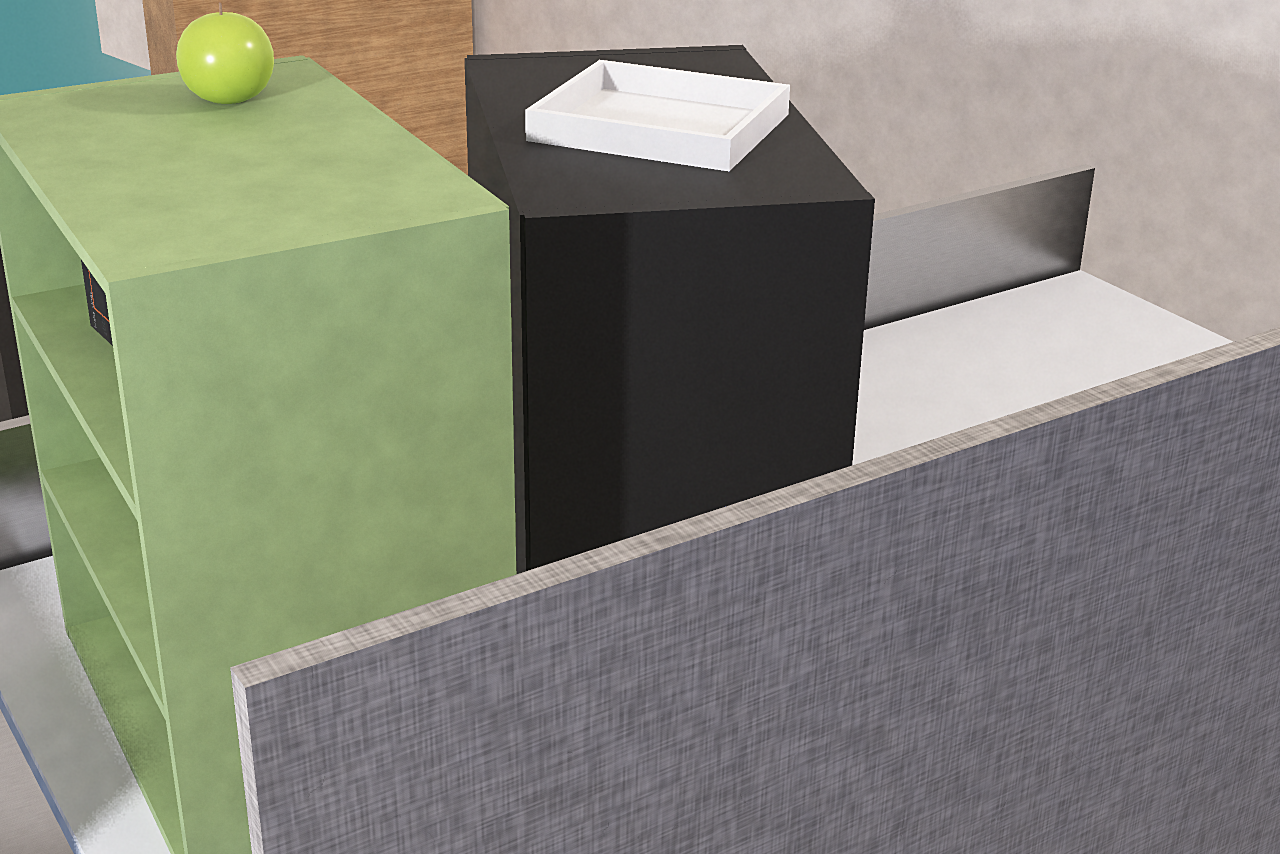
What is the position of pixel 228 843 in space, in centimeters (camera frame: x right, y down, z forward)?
(-34.2, 34.6, 144.6)

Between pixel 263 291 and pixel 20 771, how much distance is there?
1.042 metres

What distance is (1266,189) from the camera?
3.420 meters

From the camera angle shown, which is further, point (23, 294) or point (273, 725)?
point (23, 294)

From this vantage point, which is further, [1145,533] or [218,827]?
[218,827]

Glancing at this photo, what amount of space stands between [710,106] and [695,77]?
32 millimetres

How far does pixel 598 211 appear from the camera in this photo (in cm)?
145.8

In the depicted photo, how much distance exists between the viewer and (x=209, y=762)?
1.401m

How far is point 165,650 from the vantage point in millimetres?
1335

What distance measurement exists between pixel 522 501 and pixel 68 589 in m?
0.512

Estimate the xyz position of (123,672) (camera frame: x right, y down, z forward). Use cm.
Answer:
(-51.1, 24.3, 172.2)

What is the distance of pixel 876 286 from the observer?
2483 mm

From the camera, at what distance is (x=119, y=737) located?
163.4cm

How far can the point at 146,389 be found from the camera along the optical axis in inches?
48.62

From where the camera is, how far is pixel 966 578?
3.771 feet

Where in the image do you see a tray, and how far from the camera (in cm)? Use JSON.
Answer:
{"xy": [662, 108], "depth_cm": 169.5}

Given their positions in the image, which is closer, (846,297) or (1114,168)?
(846,297)

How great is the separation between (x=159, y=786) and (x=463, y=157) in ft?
11.714
